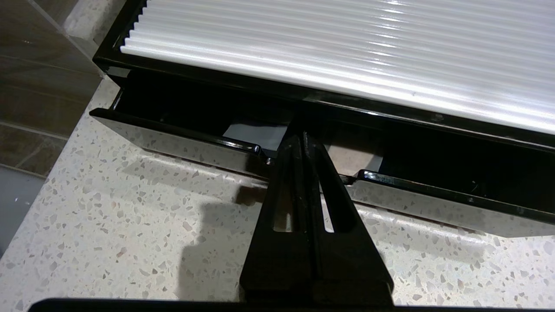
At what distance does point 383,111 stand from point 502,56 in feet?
0.192

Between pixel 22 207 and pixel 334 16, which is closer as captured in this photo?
pixel 334 16

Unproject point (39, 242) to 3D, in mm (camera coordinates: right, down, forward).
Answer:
(-145, 51, 170)

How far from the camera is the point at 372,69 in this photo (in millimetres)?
118

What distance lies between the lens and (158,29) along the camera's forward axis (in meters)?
0.134

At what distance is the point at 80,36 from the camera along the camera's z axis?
0.172 meters

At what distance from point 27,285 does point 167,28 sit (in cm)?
16.6

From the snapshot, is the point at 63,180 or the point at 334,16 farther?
the point at 63,180

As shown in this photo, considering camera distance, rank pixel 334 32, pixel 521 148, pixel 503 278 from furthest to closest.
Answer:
pixel 503 278
pixel 334 32
pixel 521 148

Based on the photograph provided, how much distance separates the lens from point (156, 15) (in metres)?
0.137

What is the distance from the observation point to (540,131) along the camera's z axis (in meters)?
0.105

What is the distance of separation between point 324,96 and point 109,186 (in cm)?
14.9

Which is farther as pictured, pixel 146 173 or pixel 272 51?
pixel 146 173

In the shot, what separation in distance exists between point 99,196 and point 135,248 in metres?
0.043

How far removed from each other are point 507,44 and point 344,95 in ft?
0.247

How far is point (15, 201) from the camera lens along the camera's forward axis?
42.9 cm

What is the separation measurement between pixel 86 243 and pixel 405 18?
0.694 feet

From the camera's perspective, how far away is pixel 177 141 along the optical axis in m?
0.137

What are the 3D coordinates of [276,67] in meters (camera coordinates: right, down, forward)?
(-0.001, -0.040, 0.121)

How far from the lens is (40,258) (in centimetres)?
16.6

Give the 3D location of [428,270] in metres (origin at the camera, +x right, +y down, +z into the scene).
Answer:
(0.082, 0.061, 0.153)

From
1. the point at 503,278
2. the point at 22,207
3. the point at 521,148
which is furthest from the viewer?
the point at 22,207

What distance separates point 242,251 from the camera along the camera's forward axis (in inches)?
6.37
